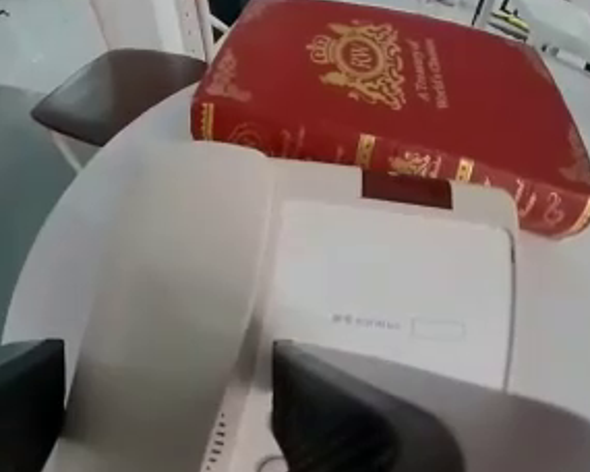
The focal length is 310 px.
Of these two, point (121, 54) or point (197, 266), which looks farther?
point (121, 54)

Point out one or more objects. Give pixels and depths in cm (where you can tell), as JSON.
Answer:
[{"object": "white plastic telephone handset", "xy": [116, 290]}, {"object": "gold crest", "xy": [363, 61], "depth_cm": 21.5}]

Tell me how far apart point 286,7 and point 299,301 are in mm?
252

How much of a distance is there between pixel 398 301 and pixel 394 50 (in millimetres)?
194

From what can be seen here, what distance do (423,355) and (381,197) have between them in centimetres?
6.0

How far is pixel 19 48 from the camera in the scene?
1.862m

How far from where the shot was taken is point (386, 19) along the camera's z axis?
0.819 feet

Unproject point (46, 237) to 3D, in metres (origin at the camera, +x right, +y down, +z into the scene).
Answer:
(-0.168, 0.006, 0.171)

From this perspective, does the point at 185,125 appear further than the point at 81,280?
Yes

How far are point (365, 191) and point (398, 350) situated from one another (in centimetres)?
6.0

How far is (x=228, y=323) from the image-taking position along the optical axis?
89mm

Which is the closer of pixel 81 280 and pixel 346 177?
pixel 346 177

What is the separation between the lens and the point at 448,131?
193mm

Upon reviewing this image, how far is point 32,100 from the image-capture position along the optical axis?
4.572ft

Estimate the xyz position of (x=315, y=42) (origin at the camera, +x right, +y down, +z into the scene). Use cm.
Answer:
(2.4, -14.1, 21.9)

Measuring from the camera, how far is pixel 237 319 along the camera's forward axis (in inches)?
3.53

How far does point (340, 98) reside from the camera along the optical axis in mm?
192

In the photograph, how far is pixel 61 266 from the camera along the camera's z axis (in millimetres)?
163
